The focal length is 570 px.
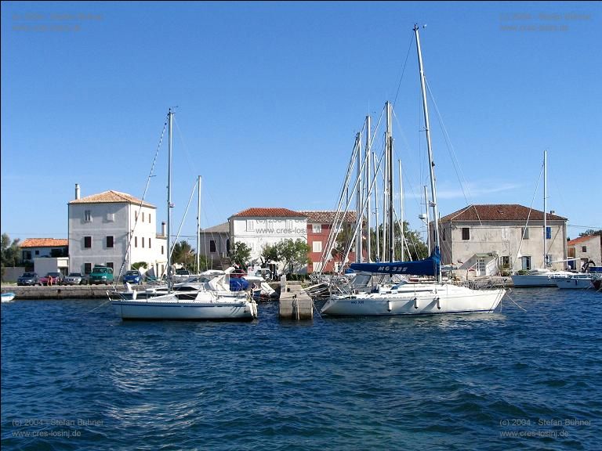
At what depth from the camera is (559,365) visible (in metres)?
20.3

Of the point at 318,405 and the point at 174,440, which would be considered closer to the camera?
the point at 174,440

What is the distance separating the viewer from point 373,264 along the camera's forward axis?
1374 inches

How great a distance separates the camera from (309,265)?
2756 inches

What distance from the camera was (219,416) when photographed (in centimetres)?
1454

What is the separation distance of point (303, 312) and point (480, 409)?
1934cm

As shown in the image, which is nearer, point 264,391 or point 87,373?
point 264,391

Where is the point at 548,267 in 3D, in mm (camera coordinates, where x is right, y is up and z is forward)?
(28095, -4764, 65188)

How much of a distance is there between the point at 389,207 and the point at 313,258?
1326 inches

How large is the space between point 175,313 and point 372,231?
3171 centimetres

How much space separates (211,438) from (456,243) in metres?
59.2

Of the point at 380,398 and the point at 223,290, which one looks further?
the point at 223,290

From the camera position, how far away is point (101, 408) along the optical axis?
15500 millimetres

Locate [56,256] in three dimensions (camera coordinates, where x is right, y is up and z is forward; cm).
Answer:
(-3012, -381, 7056)

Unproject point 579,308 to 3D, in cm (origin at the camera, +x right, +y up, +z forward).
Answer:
(1911, -567, 3934)

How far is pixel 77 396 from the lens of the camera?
16.7 meters

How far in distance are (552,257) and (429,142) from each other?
4054 centimetres

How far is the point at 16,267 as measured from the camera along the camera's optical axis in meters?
67.0

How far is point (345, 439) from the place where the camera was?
12.7 metres

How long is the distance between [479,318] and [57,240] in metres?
58.0

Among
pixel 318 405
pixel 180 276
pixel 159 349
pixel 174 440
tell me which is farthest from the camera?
pixel 180 276

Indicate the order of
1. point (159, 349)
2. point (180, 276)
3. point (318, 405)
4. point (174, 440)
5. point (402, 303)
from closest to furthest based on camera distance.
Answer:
point (174, 440), point (318, 405), point (159, 349), point (402, 303), point (180, 276)

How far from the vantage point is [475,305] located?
112 ft
